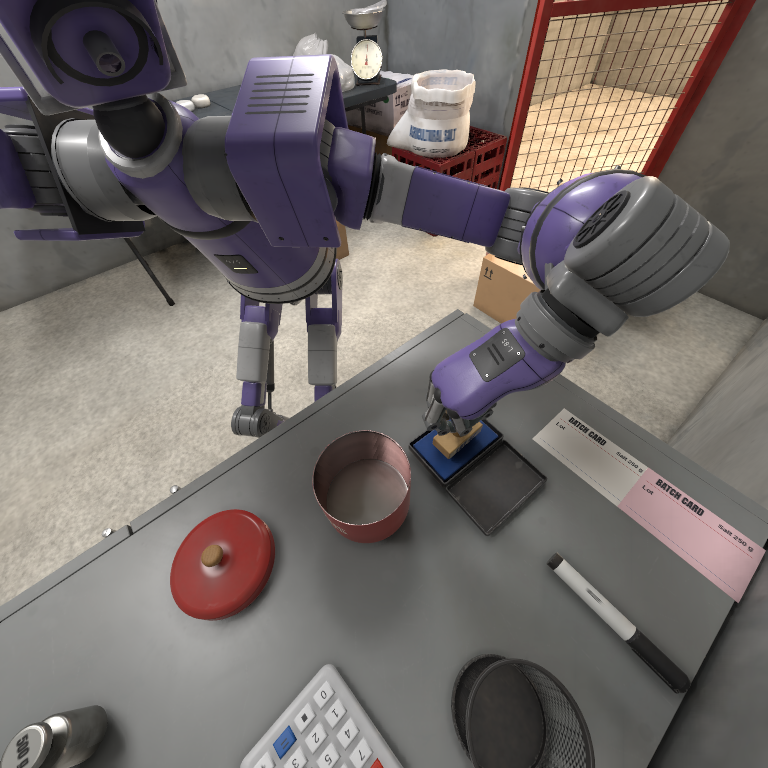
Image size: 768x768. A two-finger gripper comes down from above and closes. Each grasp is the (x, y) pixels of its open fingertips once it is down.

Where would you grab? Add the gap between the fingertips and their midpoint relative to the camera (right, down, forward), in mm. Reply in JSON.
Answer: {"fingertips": [[331, 538], [412, 520]], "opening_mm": 86, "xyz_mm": [-12, 154, 354]}

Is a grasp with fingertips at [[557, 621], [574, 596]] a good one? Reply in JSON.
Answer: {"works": false, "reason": "finger_hits_object"}

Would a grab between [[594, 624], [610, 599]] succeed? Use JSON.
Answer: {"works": true}

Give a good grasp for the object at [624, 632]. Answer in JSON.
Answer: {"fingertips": [[597, 631], [618, 602]]}

